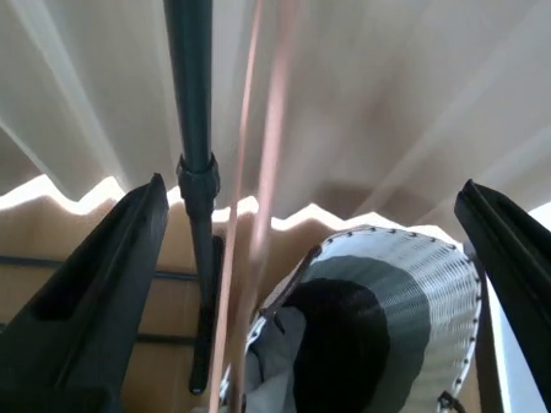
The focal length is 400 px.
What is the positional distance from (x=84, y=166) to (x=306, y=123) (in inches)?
19.24

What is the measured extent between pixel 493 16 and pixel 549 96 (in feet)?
0.83

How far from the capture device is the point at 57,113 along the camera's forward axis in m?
0.68

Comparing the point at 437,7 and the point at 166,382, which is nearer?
the point at 437,7

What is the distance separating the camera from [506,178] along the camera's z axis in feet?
3.03

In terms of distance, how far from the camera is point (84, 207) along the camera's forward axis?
100.4 cm

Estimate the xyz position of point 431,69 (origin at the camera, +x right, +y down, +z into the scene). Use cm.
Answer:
(24.8, -21.8, 62.4)

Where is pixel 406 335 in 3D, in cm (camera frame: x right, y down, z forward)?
(28.5, 27.9, 84.4)

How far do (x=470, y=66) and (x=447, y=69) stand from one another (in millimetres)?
38

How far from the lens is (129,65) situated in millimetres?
572

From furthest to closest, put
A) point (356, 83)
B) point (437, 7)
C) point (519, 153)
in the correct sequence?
point (519, 153) → point (356, 83) → point (437, 7)

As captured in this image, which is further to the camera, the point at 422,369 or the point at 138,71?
the point at 422,369

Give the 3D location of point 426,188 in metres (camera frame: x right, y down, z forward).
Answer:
(0.403, -0.048, 1.044)

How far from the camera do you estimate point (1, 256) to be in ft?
3.07

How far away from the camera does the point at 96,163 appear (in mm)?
886

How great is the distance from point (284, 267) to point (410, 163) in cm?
43.7

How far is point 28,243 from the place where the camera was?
3.149ft

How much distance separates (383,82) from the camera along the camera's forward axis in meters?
0.65

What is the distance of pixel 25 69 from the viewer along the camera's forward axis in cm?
56.6

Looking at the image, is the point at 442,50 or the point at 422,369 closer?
the point at 442,50

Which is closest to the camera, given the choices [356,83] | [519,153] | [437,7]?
[437,7]

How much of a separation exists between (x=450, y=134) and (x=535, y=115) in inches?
5.99

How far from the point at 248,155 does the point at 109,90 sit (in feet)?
1.03
